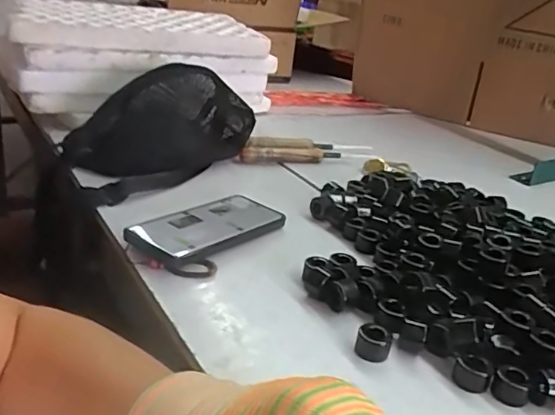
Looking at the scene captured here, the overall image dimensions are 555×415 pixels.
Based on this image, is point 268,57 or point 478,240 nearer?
point 478,240

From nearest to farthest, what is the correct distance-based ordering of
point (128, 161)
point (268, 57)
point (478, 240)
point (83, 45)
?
point (478, 240)
point (128, 161)
point (83, 45)
point (268, 57)

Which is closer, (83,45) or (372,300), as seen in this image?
(372,300)

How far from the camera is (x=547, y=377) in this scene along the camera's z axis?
15.51 inches

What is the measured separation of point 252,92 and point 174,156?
0.965ft

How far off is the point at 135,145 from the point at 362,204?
29.6 centimetres

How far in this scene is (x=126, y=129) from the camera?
699 mm

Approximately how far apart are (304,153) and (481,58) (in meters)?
0.48

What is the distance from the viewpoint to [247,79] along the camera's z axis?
936 mm

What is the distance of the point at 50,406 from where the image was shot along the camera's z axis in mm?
298

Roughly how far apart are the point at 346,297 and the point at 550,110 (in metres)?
0.77

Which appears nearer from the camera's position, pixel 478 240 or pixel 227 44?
pixel 478 240

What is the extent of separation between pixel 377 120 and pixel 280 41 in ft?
1.18

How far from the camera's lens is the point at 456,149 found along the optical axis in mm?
994

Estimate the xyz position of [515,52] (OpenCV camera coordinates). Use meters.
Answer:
(0.431, -0.281, 0.993)

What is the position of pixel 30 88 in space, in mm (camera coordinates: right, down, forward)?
(-344, -165, 762)

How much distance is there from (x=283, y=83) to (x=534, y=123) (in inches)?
22.78

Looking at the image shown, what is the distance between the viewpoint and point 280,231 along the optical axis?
23.82 inches

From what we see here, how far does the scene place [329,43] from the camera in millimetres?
1552

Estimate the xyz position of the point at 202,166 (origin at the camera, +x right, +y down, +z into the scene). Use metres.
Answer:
(-0.096, -0.052, 0.696)

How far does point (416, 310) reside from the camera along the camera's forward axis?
0.45m

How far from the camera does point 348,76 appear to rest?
1492mm

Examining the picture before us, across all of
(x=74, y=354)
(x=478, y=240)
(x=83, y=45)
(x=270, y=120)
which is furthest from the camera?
(x=270, y=120)
